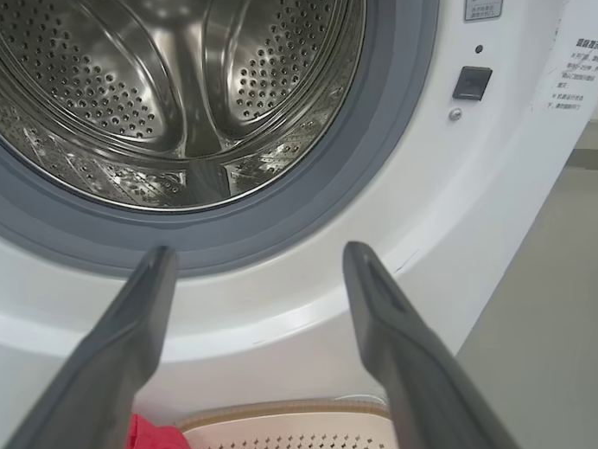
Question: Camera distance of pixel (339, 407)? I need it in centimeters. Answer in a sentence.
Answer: In camera coordinates, pixel (339, 407) has a depth of 45.5 centimeters.

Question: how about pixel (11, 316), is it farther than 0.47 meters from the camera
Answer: Nope

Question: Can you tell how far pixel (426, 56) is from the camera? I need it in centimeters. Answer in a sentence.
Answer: The z-distance from the camera to pixel (426, 56) is 28.1 centimeters.

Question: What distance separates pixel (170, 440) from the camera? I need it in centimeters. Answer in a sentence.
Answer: From the lens, pixel (170, 440) is about 37.5 centimeters away.

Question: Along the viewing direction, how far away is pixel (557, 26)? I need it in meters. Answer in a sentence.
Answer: The depth of pixel (557, 26) is 0.273 meters.

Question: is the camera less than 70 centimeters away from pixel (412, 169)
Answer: Yep

